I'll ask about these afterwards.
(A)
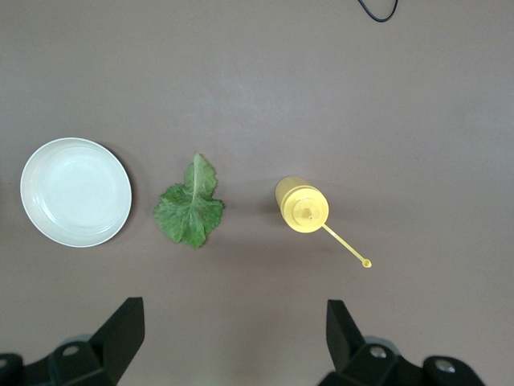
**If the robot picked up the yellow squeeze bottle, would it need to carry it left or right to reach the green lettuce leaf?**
left

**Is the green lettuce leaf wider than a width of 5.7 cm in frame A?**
yes

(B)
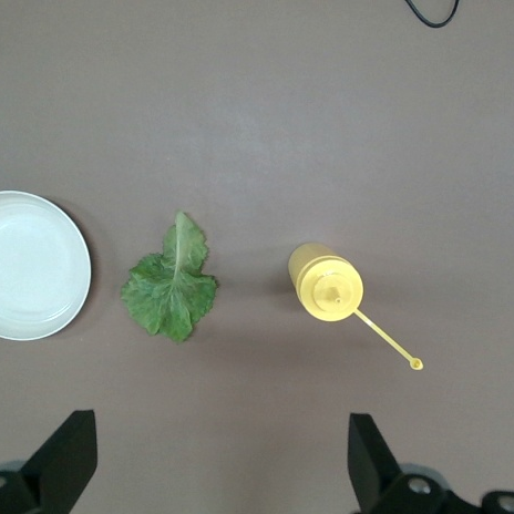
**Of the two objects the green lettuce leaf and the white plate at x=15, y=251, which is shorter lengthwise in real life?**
green lettuce leaf

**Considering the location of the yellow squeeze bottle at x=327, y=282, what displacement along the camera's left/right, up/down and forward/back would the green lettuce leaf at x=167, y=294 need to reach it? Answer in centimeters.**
18.3 to the right; 2.0 up; 15.8 back

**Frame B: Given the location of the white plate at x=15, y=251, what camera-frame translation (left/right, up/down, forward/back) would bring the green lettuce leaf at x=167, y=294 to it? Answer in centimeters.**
20.8 to the left; 5.6 up; 0.8 forward

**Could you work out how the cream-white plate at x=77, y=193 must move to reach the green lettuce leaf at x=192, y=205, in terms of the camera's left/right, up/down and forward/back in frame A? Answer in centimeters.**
21.5 to the right; 2.3 down; 1.1 back

